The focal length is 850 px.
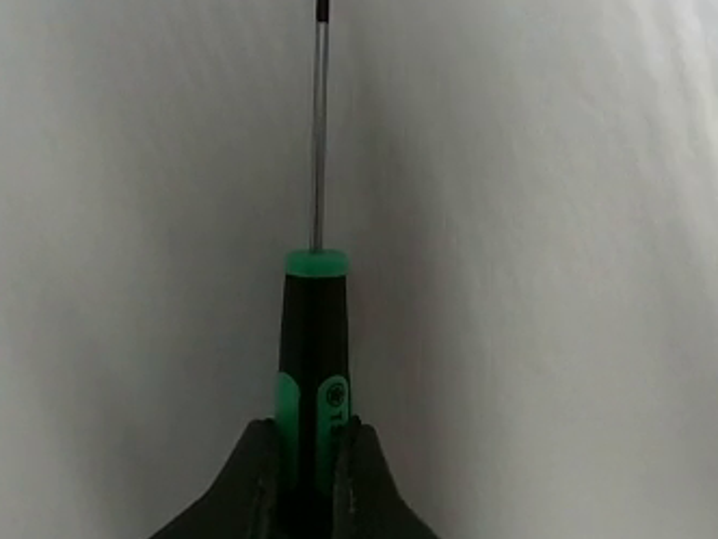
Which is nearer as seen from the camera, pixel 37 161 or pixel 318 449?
pixel 318 449

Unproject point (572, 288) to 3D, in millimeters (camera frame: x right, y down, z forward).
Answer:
(35, 3, 138)

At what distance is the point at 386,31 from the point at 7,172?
2.81 inches

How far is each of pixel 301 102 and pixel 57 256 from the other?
2.12 inches

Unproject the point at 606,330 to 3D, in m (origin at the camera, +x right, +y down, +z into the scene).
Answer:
(0.041, 0.010, 0.139)

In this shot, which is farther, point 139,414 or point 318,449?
point 139,414

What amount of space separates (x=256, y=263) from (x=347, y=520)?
0.060 meters

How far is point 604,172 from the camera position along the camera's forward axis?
0.133 m

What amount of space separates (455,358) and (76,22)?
0.275 ft

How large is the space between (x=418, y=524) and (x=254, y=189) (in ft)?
0.225

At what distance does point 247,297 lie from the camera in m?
0.149

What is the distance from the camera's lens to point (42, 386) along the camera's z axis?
0.162 meters

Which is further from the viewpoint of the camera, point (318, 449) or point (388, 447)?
point (388, 447)

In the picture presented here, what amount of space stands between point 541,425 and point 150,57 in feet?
0.295

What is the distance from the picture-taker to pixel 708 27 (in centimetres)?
12.5

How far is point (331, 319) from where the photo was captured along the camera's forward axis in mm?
126

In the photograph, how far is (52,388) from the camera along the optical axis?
0.161 meters

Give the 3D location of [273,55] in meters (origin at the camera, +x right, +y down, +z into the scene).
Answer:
(-0.014, -0.034, 0.138)

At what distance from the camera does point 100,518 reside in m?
0.167

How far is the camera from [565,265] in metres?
0.138

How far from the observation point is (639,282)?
0.136 meters
